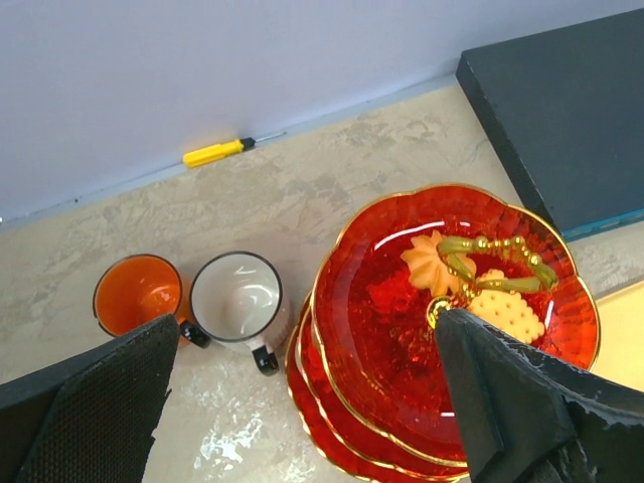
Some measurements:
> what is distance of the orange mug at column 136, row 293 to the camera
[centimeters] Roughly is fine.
Depth: 46 cm.
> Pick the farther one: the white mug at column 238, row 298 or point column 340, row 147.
That's point column 340, row 147.
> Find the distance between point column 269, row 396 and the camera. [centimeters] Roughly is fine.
Roughly 46 cm.
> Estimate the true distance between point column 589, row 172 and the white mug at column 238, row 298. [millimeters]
About 436 mm apart.
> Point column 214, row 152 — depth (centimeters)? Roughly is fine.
Roughly 59 cm from the viewpoint.
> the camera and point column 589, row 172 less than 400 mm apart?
No.
